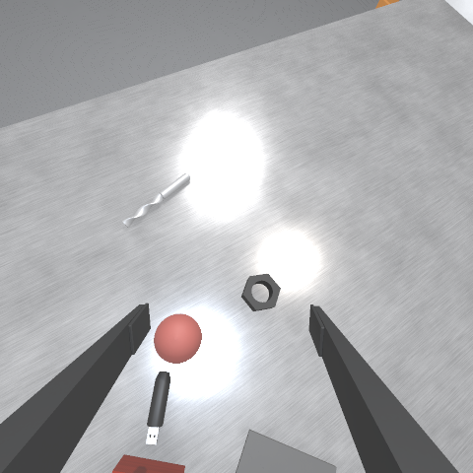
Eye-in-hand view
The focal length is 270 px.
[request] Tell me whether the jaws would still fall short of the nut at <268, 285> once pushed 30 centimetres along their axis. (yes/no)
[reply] no
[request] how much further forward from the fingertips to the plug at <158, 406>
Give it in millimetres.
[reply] Roughly 51 millimetres.
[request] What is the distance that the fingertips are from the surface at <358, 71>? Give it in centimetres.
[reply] Roughly 42.8 centimetres.
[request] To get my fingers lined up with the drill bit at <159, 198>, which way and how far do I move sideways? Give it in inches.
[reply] 3.3 inches left or so.
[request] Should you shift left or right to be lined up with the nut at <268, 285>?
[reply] Hmm, right.
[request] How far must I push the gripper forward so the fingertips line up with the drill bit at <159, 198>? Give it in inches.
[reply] 6.2 inches ahead.
